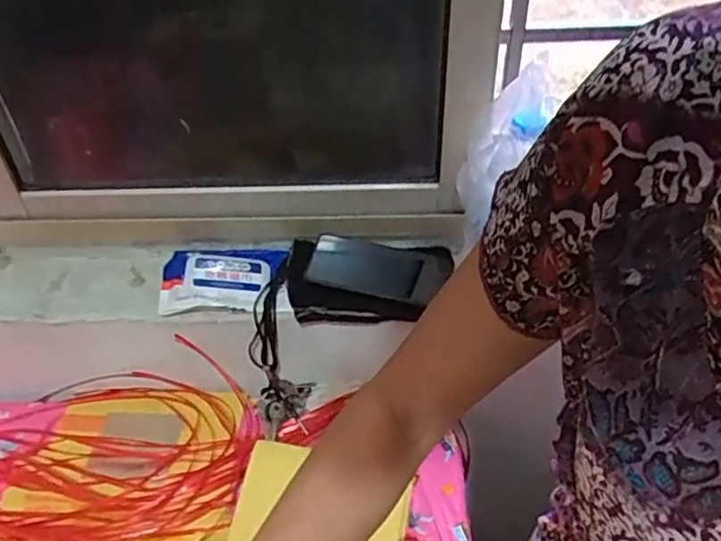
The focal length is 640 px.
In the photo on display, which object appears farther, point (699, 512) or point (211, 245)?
point (211, 245)

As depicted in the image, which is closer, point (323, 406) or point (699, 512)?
point (699, 512)

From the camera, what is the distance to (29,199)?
79.0cm

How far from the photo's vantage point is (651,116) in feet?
0.863

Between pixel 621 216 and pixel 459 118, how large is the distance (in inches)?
16.67

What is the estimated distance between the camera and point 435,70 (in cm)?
135.9

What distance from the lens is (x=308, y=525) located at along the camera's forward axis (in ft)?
1.216

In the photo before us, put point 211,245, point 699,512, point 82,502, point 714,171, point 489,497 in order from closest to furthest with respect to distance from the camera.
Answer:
point 714,171 → point 699,512 → point 82,502 → point 211,245 → point 489,497

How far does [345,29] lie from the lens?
105.5cm

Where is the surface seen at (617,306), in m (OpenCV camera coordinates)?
(0.116, 0.016, 0.289)

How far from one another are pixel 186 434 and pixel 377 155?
2.475 ft

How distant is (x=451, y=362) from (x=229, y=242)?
1.494 ft

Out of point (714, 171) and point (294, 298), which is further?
point (294, 298)

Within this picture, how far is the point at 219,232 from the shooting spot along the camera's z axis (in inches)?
31.09

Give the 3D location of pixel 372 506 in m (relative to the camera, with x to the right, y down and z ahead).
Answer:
(0.008, 0.148, 0.401)

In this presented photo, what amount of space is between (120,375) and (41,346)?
0.326ft

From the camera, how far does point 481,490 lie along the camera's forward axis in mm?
1168

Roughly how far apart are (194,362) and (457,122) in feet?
1.389

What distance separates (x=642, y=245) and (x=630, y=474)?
0.354 ft

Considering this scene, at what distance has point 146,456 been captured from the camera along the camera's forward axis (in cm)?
75.2

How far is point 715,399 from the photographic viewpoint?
0.257m

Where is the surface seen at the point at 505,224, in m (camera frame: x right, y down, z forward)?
(0.077, -0.024, 0.339)

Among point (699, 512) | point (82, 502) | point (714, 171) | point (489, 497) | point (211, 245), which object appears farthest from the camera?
point (489, 497)
